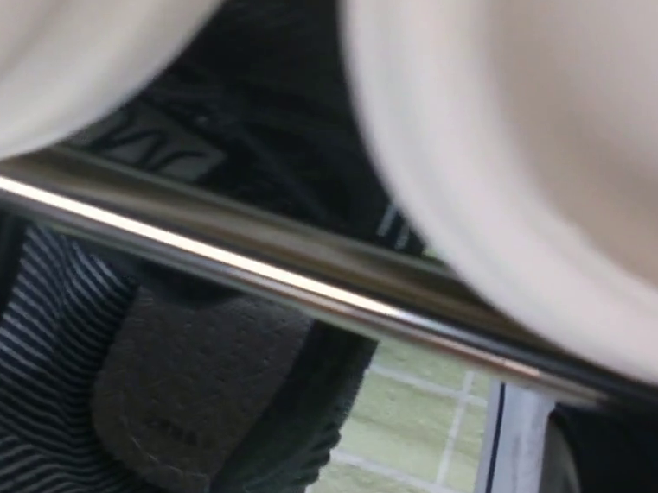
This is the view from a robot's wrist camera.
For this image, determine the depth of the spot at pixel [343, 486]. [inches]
~12.3 in.
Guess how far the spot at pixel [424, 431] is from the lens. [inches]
~12.1 in.
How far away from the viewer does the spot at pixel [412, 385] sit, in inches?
~12.2 in.
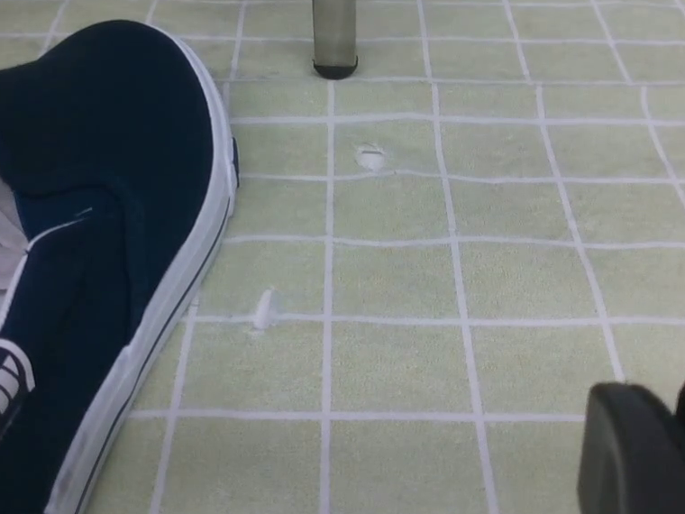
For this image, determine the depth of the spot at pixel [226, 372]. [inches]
~9.9 in.
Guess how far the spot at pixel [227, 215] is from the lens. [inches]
~11.3 in.
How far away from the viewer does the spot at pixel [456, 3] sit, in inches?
~16.4 in.
